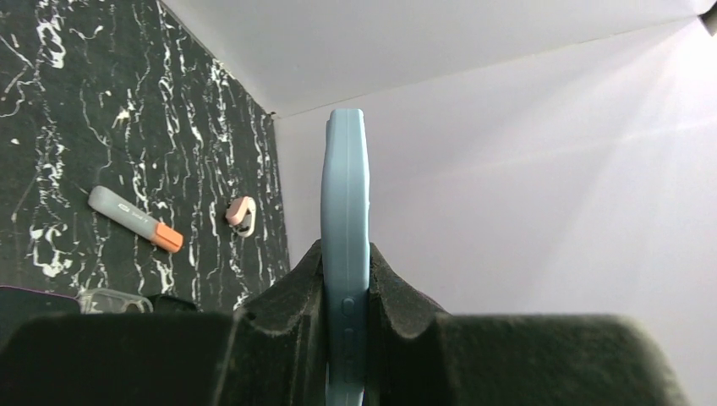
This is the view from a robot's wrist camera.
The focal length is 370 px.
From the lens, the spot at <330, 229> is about ten centimetres away.
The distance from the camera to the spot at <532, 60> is eighty-one centimetres.
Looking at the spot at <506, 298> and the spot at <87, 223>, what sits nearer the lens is the spot at <87, 223>.
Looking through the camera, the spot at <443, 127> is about eighty-two centimetres away.
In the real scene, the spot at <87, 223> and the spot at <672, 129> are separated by ninety-seven centimetres, point to point.
